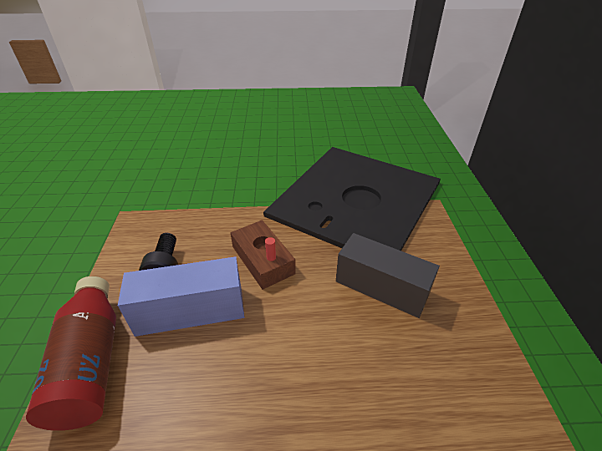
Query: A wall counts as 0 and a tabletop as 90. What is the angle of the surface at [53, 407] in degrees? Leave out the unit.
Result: 0
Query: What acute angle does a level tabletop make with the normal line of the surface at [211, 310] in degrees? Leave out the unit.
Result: 0
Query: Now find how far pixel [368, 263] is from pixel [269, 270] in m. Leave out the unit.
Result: 0.104
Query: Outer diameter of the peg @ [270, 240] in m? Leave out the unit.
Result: 0.011
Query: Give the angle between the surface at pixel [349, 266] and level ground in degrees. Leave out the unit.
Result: 90
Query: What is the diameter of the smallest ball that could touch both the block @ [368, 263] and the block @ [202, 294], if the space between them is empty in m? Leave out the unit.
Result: 0.104
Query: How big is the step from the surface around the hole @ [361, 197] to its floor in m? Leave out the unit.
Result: 0.007
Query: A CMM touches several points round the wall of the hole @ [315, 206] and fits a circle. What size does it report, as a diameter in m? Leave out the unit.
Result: 0.019
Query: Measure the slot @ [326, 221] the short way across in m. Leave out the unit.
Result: 0.009
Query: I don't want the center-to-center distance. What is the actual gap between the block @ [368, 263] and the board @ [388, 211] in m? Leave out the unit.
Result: 0.014
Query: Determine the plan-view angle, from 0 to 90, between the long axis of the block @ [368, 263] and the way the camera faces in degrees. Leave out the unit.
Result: 59
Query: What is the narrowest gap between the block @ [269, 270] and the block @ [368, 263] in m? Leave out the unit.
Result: 0.046
